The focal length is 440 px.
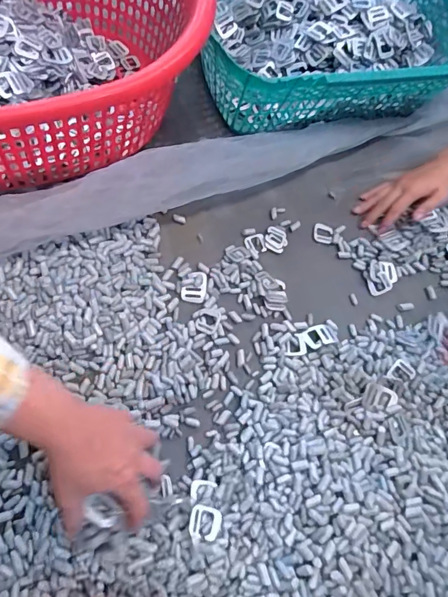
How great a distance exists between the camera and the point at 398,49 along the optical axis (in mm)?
690

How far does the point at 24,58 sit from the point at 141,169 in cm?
24.1

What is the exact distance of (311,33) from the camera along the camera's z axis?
68.5 centimetres

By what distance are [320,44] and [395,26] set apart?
0.133m

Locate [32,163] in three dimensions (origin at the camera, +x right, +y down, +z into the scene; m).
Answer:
(-0.249, -0.175, 0.543)

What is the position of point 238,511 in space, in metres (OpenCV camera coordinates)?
(0.014, 0.225, 0.509)

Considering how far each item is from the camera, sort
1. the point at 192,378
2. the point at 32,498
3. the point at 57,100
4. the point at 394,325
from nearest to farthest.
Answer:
the point at 57,100 → the point at 32,498 → the point at 192,378 → the point at 394,325

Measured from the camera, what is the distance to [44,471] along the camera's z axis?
504 mm

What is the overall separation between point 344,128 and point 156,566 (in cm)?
64.8

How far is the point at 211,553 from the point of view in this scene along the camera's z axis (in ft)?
1.603

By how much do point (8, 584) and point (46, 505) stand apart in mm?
72

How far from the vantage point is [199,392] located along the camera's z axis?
566 mm

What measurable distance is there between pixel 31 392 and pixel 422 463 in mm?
457

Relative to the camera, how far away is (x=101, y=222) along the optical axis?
551 millimetres

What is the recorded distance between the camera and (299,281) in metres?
0.644

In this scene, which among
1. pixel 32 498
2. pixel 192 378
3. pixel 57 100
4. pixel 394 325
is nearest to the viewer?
pixel 57 100

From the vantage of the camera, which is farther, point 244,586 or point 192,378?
point 192,378

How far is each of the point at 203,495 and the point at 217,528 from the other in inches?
1.39

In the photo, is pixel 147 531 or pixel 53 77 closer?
pixel 147 531

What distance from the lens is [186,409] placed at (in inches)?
21.91

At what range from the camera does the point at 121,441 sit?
432 millimetres

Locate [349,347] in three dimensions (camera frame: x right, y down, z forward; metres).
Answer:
(0.166, 0.062, 0.613)

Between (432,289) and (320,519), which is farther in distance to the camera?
(432,289)
